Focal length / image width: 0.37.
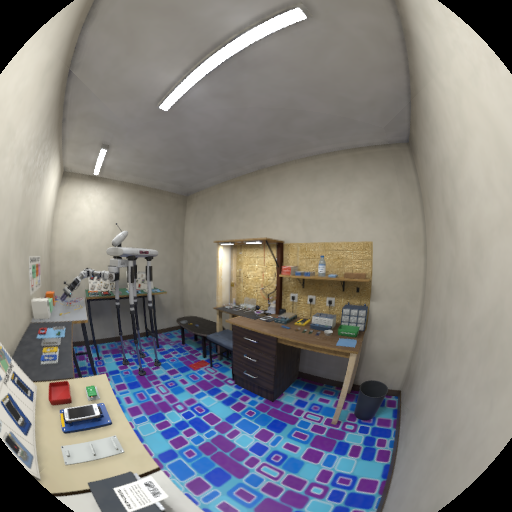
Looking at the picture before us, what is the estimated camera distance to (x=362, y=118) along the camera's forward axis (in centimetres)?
107.7

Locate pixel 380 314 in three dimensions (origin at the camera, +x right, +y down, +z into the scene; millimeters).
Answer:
(1118, 525, 1388)

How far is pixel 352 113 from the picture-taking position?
1052 millimetres

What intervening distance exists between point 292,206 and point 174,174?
1686 millimetres

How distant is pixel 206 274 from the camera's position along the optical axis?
2837mm

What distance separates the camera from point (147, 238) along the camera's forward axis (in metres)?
2.71

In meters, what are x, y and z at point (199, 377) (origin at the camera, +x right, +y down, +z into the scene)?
(-0.632, 1.360, 1.751)

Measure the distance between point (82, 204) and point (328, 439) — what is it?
3.77 meters

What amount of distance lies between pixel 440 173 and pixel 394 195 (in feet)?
2.31

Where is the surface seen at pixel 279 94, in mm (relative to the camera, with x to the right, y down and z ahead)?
(165, -1136, 983)

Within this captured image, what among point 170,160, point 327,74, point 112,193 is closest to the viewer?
point 327,74

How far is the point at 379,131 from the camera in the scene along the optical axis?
1.17 meters

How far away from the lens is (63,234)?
5.238ft

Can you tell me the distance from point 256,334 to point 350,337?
779mm

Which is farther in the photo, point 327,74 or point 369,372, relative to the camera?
point 369,372

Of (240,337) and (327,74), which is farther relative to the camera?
(240,337)

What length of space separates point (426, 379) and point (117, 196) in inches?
154.59

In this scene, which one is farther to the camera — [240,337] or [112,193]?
[112,193]

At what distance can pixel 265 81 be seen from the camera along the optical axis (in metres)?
0.86

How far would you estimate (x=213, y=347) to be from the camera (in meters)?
2.57

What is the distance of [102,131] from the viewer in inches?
42.54

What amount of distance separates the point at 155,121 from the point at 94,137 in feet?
2.43

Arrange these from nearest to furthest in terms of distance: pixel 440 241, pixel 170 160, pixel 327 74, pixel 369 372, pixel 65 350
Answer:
1. pixel 65 350
2. pixel 327 74
3. pixel 440 241
4. pixel 369 372
5. pixel 170 160
